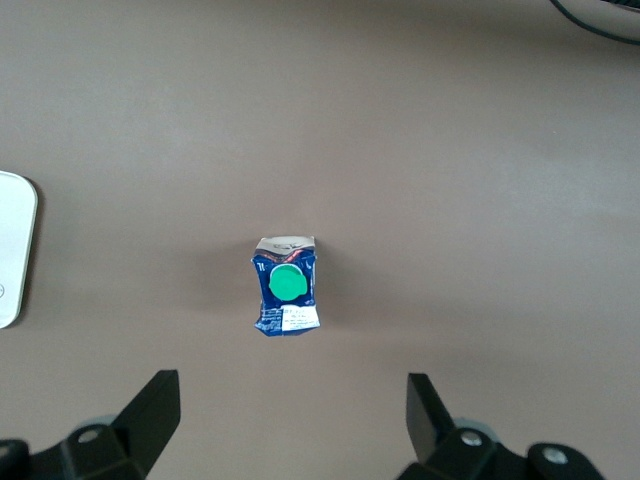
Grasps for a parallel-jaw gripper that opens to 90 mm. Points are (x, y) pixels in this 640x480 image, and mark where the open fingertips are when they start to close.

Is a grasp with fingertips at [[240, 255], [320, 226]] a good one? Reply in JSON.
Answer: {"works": false, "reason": "slips"}

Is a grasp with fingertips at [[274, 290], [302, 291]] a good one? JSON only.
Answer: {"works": false, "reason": "too_narrow"}

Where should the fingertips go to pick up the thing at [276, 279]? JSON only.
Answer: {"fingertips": [[252, 293], [325, 288]]}

